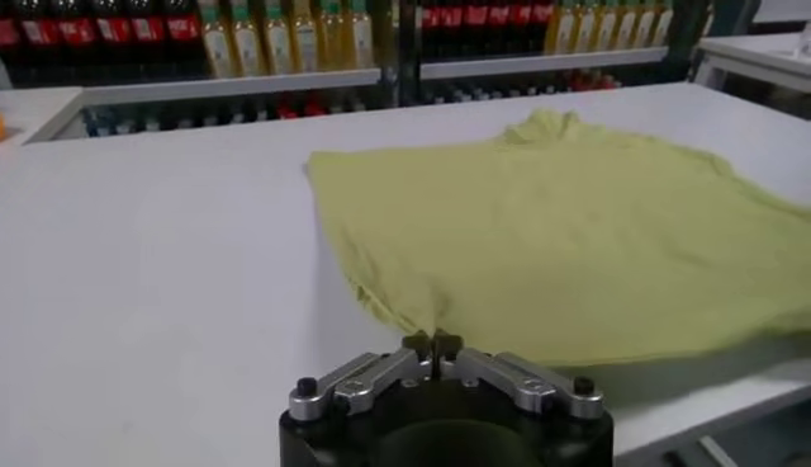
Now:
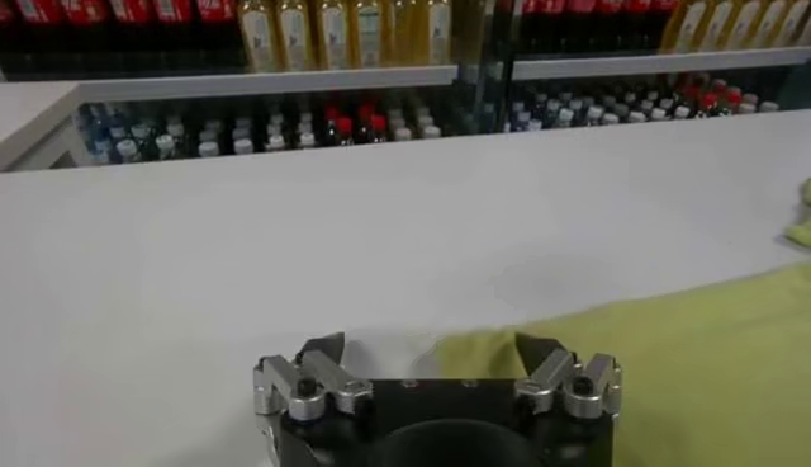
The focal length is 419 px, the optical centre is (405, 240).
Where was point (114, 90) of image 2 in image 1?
[108, 95]
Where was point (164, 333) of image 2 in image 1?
[170, 206]
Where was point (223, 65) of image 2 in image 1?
[191, 74]
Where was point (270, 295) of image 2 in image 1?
[226, 190]
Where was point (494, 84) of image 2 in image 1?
[407, 81]
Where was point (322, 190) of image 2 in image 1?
[259, 145]
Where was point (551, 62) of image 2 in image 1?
[455, 64]
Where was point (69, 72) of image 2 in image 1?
[64, 83]
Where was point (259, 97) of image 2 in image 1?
[222, 98]
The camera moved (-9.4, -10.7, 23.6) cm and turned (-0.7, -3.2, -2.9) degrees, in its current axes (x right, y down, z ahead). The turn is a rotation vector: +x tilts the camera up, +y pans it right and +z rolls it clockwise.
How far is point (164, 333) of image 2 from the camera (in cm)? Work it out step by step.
Same point in image 1: (170, 206)
Lens distortion: small
With the camera's turn undone = (170, 206) rotated by (0.7, 3.2, 2.9) degrees = (202, 191)
Disparity in y = 191 - 333 = -142 px
Pixels from centre = 191 - 240 = -49 px
Depth = (focal length * move down - pixels from centre * move ahead) / disparity = (419 * (-10.7) - (-49) * 23.6) / (-142) = (-4483.3 - (-1156.4)) / (-142) = -3326.9 / (-142) = 23.4 cm
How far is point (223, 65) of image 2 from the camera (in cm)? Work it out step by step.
Same point in image 1: (191, 74)
Lens distortion: small
With the camera's turn undone = (191, 74) rotated by (0.7, 3.2, 2.9) degrees = (227, 63)
Disparity in x = 227 - 223 = 4 px, too small to triangulate
Depth: about 81.7 cm
